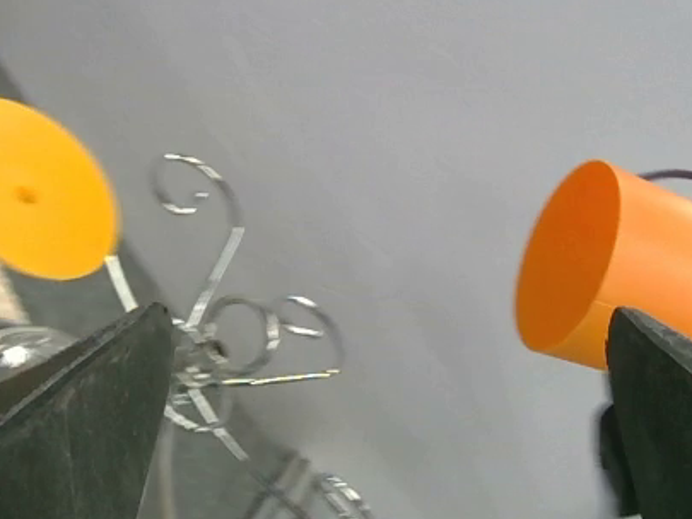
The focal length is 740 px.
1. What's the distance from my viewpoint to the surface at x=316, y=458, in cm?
97.8 cm.
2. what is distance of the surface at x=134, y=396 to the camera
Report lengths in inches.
5.1 in.
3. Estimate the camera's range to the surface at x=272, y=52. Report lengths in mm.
862 mm.
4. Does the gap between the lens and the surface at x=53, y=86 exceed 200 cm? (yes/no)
No.
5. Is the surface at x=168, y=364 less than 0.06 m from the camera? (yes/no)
No.
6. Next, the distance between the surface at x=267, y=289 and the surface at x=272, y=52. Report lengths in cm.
29.0 cm.
